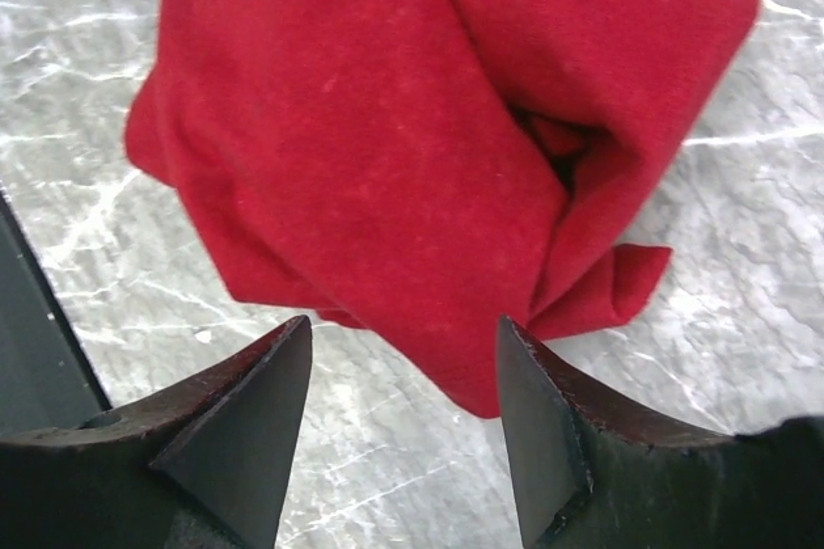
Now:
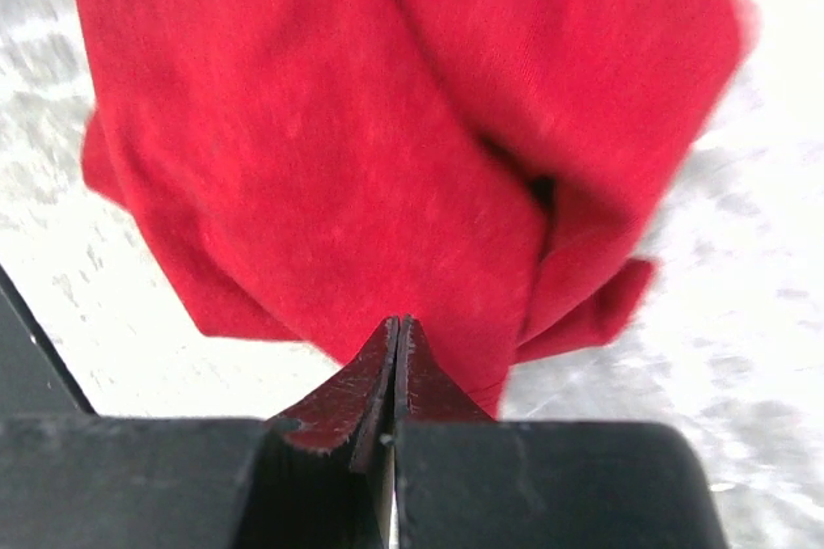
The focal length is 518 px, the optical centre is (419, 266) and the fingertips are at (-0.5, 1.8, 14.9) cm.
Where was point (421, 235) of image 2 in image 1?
[445, 188]
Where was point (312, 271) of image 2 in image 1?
[338, 227]
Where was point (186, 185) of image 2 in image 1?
[225, 149]
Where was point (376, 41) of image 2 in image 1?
out of view
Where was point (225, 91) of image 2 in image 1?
[268, 53]
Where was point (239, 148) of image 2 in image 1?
[276, 107]
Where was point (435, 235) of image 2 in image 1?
[459, 188]
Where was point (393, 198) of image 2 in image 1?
[420, 151]
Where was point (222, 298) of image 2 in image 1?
[253, 261]
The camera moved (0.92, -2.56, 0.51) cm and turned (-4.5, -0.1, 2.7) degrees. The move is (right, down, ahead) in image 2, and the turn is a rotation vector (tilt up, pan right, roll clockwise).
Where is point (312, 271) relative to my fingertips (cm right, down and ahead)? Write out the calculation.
Match in image 1: (338, 227)
Lens distortion: small
Without the rotation = (338, 227) rotated by (4.5, 0.1, -2.7) degrees = (335, 190)
Shift in y = 190 - 271 = -81 px
Pixels from centre = 190 - 266 = -76 px
Depth = (focal length * move down - pixels from centre * move ahead) / shift = (518 * (-2.56) - (-76) * 0.51) / (-81) = (-1326.08 - (-38.76)) / (-81) = -1287.32 / (-81) = 15.9 cm
Right of the camera = (x - centre x) * depth / focal length = (312 - 419) * 15.9 / 518 = -3.3 cm
Down from the camera = (y - centre y) * depth / focal length = (271 - 266) * 15.9 / 518 = 0.2 cm
Offset = (right, down, depth) - fingertips = (-3.3, 0.2, 15.9) - (-0.5, 1.8, 14.9) = (-2.8, -1.6, 1.0) cm
Between the fingers? no
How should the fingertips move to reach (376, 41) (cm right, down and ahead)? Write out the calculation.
Match in image 1: out of view, so can't triangulate
Depth by eye: about 15.0 cm
Right of the camera = (x - centre x) * depth / focal length = (376 - 419) * 15.0 / 518 = -1.2 cm
Down from the camera = (y - centre y) * depth / focal length = (41 - 266) * 15.0 / 518 = -6.5 cm
Offset = (right, down, depth) - fingertips = (-1.2, -6.5, 15.0) - (-0.5, 1.8, 14.9) = (-0.7, -8.3, 0.1) cm
Between the fingers? no
